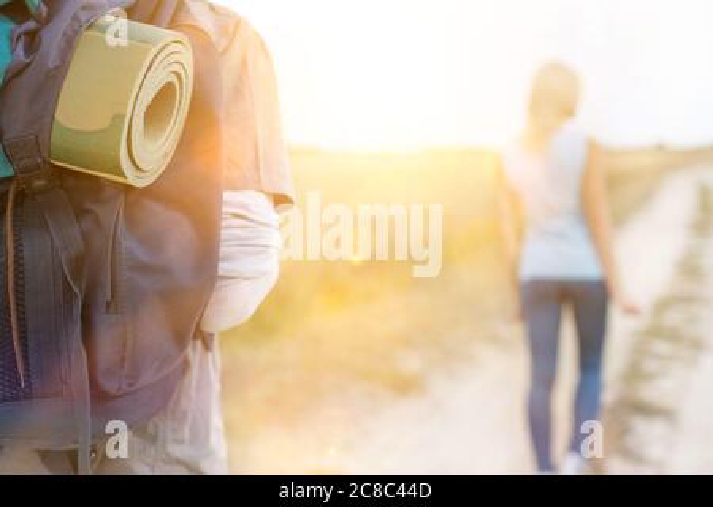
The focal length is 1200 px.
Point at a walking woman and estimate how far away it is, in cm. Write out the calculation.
Pixel: (560, 254)
Edges: (550, 64), (569, 472)
Span in pixels = √((569 − 550)² + (472 − 64)²) = 408 px
Physical span ≈ 163.1 cm
Depth = focal length × physical span ÷ span in pixels = 1200 × 163.1 ÷ 408 = 479.7 cm
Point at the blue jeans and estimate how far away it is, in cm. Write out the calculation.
Pixel: (547, 354)
Edges: (553, 469), (568, 281)
Span in pixels = √((568 − 553)² + (469 − 281)²) = 189 px
Physical span ≈ 76.4 cm
Depth = focal length × physical span ÷ span in pixels = 1200 × 76.4 ÷ 189 = 485.1 cm
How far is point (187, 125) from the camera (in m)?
3.525
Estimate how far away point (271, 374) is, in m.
5.625
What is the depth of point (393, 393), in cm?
570.2
